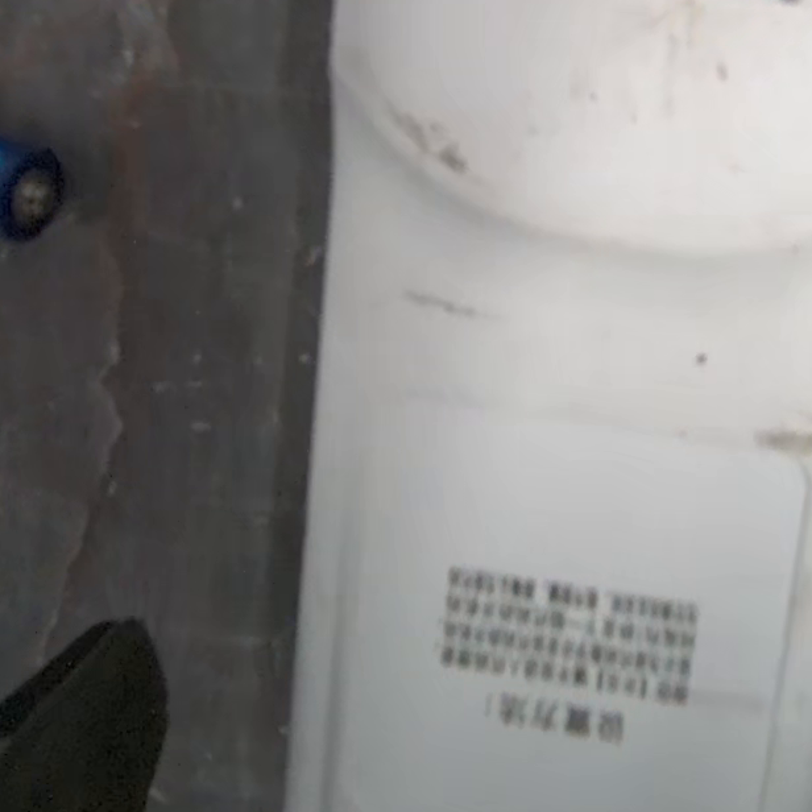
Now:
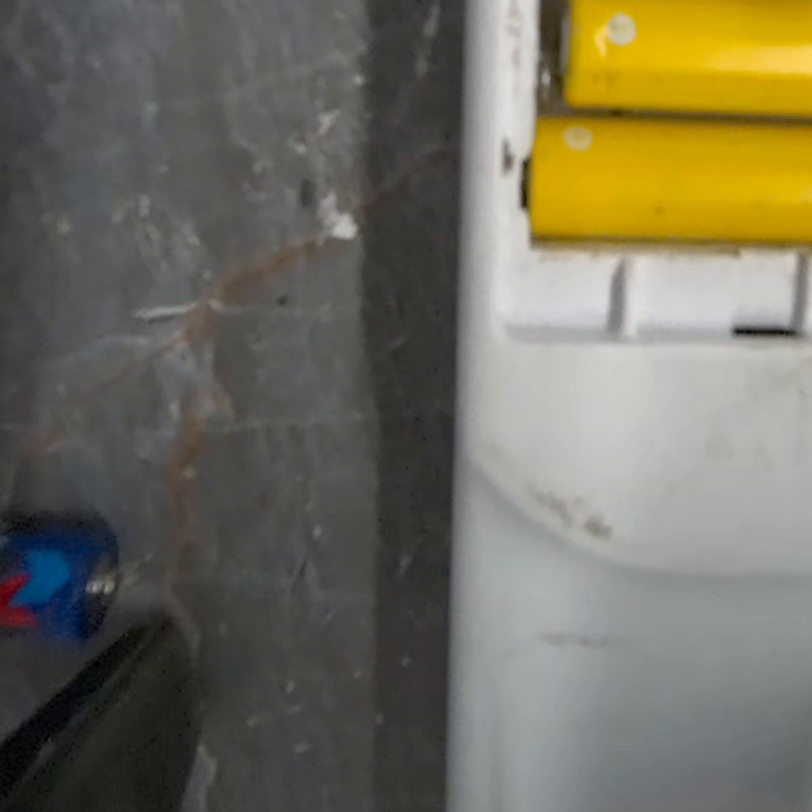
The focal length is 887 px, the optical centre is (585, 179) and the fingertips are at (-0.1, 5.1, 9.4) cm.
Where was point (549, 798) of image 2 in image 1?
[401, 475]
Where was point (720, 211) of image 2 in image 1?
out of view
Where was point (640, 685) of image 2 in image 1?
[501, 366]
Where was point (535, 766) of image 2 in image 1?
[390, 437]
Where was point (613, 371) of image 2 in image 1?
out of view
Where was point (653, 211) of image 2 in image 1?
out of view
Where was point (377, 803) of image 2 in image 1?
[263, 506]
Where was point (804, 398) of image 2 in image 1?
[674, 46]
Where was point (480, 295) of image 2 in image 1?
out of view
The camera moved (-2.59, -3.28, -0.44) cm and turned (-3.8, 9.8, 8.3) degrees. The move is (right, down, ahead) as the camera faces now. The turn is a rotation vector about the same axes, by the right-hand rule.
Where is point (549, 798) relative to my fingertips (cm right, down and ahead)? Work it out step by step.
In image 1: (401, 475)
Lens distortion: small
With the camera's turn undone = (401, 475) rotated by (3.8, -9.8, -8.3) degrees = (284, 458)
Disparity in y = 458 − 798 = -340 px
Pixels from centre = 458 − 179 = 279 px
Depth = (focal length × move down − pixels from centre × move ahead) ÷ disparity = (887 × (-3.28) − 279 × (-0.44)) ÷ (-340) = (-2909.36 − (-122.76)) ÷ (-340) = -2786.6 ÷ (-340) = 8.2 cm
Right of the camera ≈ -0.3 cm
Down from the camera ≈ 5.4 cm
From the fingertips = (right, down, depth) − fingertips = (-0.3, 5.4, 8.2) − (-0.1, 5.1, 9.4) = (-0.2, 0.3, -1.2) cm
Is that point where the fingertips would close? yes
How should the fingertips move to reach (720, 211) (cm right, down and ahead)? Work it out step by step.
In image 1: out of view, so can't triangulate
Estimated depth ≈ 7.8 cm
Right of the camera = (x − centre x) × depth ÷ focal length = (720 − 585) × 7.8 ÷ 887 = 1.2 cm
Down from the camera = (y − centre y) × depth ÷ focal length = (211 − 179) × 7.8 ÷ 887 = 0.3 cm
From the fingertips = (right, down, depth) − fingertips = (1.2, 0.3, 7.8) − (-0.1, 5.1, 9.4) = (1.3, -4.8, -1.6) cm
Is that point where the fingertips would close? no
